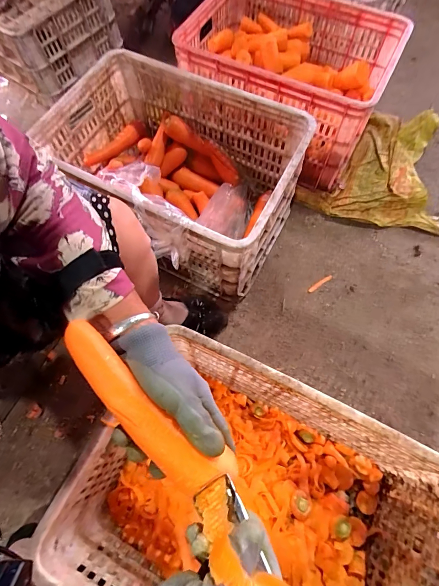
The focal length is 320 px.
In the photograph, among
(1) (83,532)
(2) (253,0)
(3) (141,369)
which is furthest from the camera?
(2) (253,0)

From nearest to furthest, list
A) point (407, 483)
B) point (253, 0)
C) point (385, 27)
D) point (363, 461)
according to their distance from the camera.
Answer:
point (407, 483) → point (363, 461) → point (385, 27) → point (253, 0)

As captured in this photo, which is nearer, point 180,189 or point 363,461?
point 363,461

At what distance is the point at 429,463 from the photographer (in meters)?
0.440

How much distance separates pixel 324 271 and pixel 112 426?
61.7 cm

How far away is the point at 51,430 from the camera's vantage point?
69.9 cm

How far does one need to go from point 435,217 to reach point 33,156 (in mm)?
960

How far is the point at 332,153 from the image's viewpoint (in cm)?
80.1

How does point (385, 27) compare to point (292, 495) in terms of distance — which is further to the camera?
point (385, 27)

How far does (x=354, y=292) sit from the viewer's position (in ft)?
2.652

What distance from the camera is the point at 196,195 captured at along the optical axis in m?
0.809

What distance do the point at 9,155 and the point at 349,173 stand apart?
0.898 metres

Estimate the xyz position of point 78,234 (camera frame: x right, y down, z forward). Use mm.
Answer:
(-134, -56, 306)

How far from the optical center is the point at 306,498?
0.594m

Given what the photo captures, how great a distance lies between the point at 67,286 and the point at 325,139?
0.722 metres

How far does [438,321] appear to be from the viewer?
2.552 feet

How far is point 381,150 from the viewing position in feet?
3.061

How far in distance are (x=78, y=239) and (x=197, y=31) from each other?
80.9cm

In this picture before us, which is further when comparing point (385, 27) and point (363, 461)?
point (385, 27)

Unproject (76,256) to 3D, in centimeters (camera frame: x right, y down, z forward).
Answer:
(-13.5, -3.5, 30.4)

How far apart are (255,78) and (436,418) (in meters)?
0.869

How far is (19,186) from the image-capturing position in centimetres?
28.0

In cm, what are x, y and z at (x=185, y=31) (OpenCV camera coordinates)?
(-8.3, -63.5, 78.2)
